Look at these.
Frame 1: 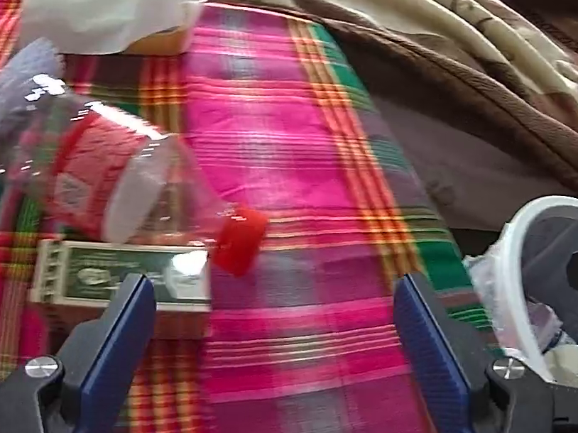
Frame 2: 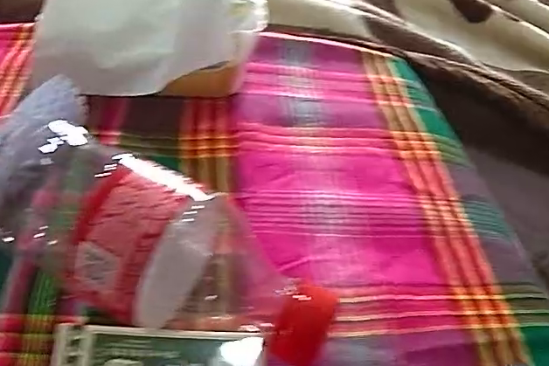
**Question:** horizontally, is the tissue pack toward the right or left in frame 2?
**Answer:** Left

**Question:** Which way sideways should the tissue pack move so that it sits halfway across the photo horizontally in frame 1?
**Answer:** Right

